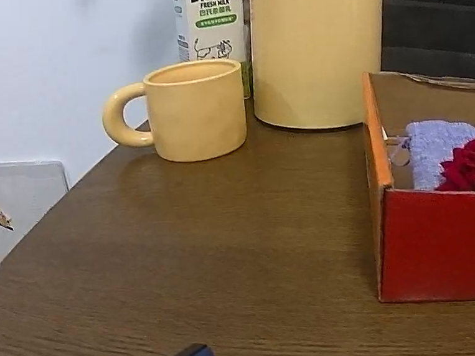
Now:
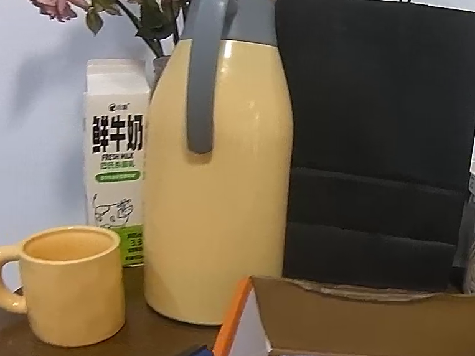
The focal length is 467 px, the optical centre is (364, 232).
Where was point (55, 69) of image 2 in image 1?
out of view
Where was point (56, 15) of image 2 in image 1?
out of view
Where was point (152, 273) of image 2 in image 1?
[268, 93]
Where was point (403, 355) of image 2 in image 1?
out of view
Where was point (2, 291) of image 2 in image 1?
[125, 129]
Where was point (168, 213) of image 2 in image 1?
[284, 34]
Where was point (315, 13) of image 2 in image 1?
out of view
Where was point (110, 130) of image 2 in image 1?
out of view
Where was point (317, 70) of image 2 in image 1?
out of view
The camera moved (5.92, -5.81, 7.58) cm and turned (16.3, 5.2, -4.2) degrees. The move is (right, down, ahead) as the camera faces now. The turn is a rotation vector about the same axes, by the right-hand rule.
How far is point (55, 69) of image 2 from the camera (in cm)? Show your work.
In image 1: out of view, so can't triangulate
Depth ≈ 56.8 cm
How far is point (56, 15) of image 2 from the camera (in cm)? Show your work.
In image 1: out of view, so can't triangulate
Depth ≈ 34.8 cm
